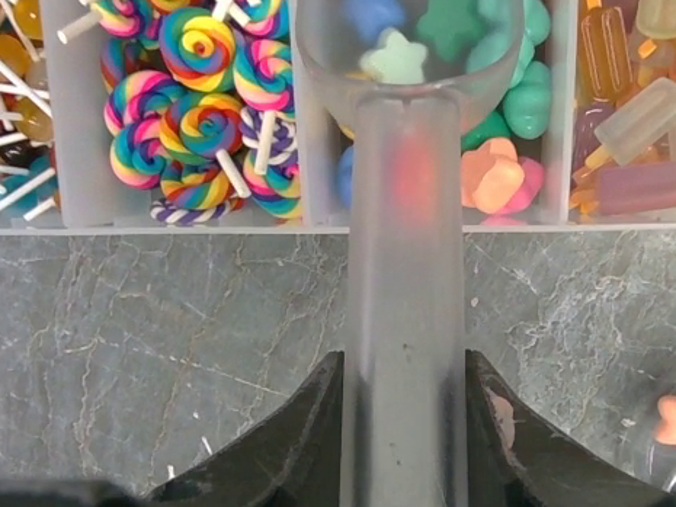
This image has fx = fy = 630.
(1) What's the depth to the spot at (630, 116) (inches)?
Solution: 7.3 in.
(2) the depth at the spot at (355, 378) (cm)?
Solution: 12.1 cm.
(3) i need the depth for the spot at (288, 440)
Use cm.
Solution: 9.4 cm.
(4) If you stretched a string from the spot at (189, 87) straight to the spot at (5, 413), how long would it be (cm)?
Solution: 16.1 cm.
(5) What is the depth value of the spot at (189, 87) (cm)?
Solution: 20.9 cm.
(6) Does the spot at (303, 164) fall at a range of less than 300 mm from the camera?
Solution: Yes.
